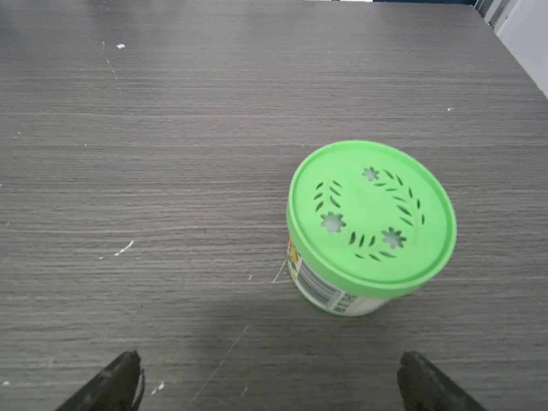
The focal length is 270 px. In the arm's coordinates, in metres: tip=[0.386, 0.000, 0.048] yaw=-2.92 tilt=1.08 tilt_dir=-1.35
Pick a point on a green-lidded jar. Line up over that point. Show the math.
Green-lidded jar: pixel (371, 218)
Where the gripper would land: (277, 377)
Gap right in the picture ≈ 0.040 m
Gap up in the picture ≈ 0.051 m
Picture right, in the arm's axes = (cos(yaw), sin(yaw)) = (cos(-2.92), sin(-2.92)) = (-0.976, -0.220)
Picture up, in the arm's axes = (-sin(yaw), cos(yaw)) = (0.220, -0.976)
Move = gap right * picture right + gap up * picture up = 0.040 * (-0.976, -0.220) + 0.051 * (0.220, -0.976) = (-0.028, -0.059) m
Target = tip + move = (0.386, 0.000) + (-0.028, -0.059) = (0.358, -0.059) m
Length of the move = sqrt((-0.028)^2 + (-0.059)^2) = 0.065 m
Lined up before moving (within 0.02 m)? 0.065 >= 0.02, so no
